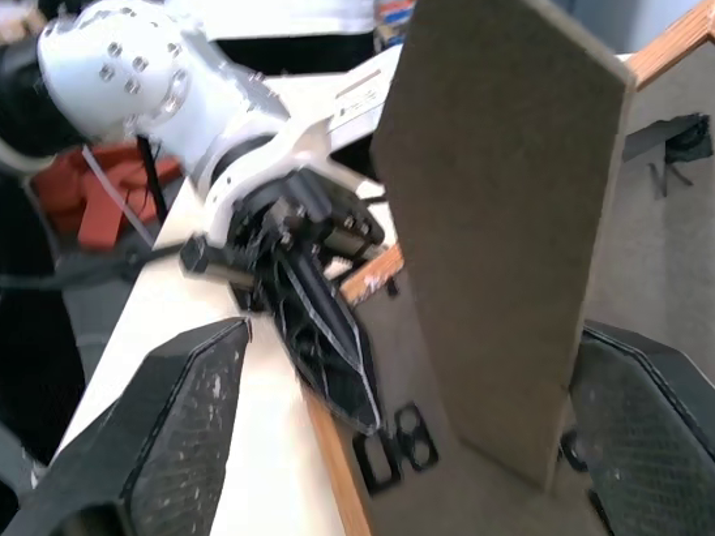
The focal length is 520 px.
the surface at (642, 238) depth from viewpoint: 5 inches.
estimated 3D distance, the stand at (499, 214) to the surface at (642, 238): 3 inches.
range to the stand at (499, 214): 3 inches.
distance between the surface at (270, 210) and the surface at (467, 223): 5 inches.
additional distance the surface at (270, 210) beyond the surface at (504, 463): 2 inches.
